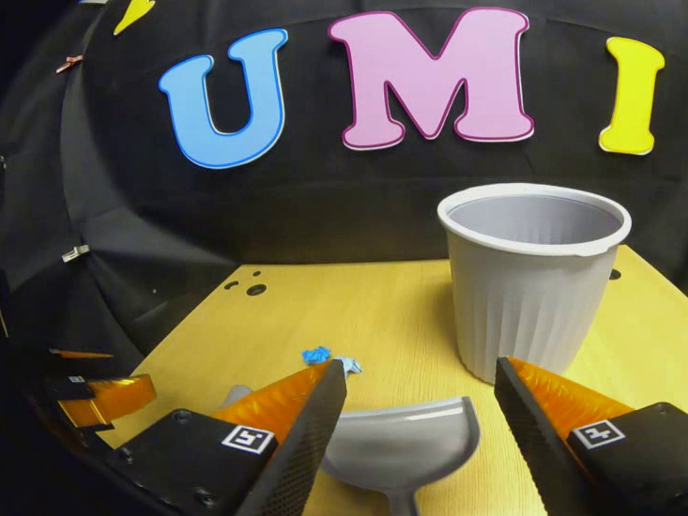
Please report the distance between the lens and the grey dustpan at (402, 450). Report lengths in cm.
about 28 centimeters
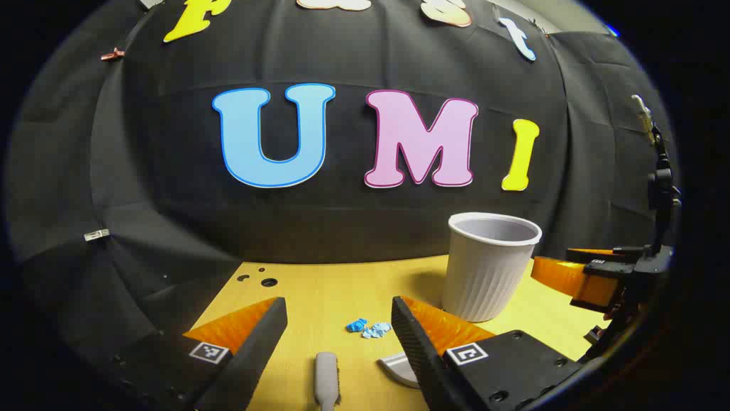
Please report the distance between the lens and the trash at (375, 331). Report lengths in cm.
about 42 centimeters
